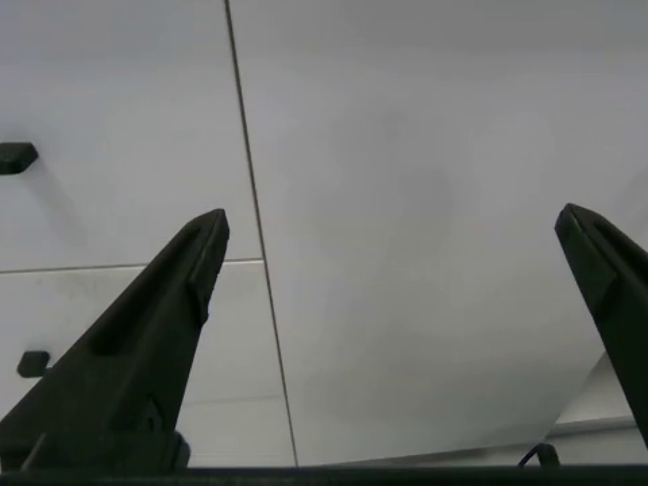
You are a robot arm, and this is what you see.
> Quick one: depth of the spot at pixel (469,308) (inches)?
17.2 in
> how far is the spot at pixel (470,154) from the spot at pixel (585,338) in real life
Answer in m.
0.313 m
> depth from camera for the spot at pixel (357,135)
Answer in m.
0.306 m
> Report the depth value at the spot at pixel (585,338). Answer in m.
0.487 m
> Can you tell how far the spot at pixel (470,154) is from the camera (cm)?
31.9 cm
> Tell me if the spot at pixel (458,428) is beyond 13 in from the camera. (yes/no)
yes
